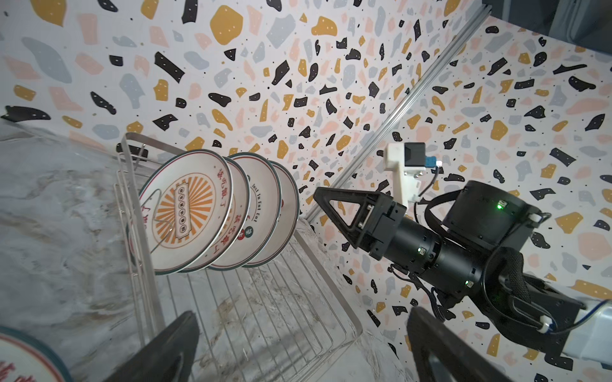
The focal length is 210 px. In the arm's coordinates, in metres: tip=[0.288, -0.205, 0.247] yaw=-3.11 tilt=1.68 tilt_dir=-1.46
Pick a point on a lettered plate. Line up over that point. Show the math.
Lettered plate: pixel (185, 193)
Going straight down, the gripper lands: below the picture
Error right in the picture ≈ -0.125 m
Error up in the picture ≈ 0.243 m
Picture right, in the arm's axes = (cos(yaw), sin(yaw)) = (cos(-3.11), sin(-3.11)) = (-1.000, -0.032)
Picture up, in the arm's axes = (-sin(yaw), cos(yaw)) = (0.032, -1.000)
Move = error right · picture right + error up · picture up = -0.125 · (-1.000, -0.032) + 0.243 · (0.032, -1.000) = (0.133, -0.239) m
Target = tip + move = (0.288, -0.205) + (0.133, -0.239) = (0.421, -0.444) m
Distance to move = √(0.133² + (-0.239)²) = 0.274 m
Already lined up (within 0.02 m)? 0.274 ≥ 0.02, so no
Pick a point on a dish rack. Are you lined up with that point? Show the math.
Dish rack: pixel (279, 321)
Going straight down, the gripper lands: below the picture
Error right in the picture ≈ 0.132 m
Error up in the picture ≈ 0.248 m
Picture right, in the arm's axes = (cos(yaw), sin(yaw)) = (cos(-3.11), sin(-3.11)) = (-1.000, -0.032)
Picture up, in the arm's axes = (-sin(yaw), cos(yaw)) = (0.032, -1.000)
Move = error right · picture right + error up · picture up = 0.132 · (-1.000, -0.032) + 0.248 · (0.032, -1.000) = (-0.124, -0.252) m
Target = tip + move = (0.288, -0.205) + (-0.124, -0.252) = (0.164, -0.457) m
Distance to move = √((-0.124)² + (-0.252)²) = 0.281 m
Lined up (within 0.02 m)? 0.281 ≥ 0.02, so no
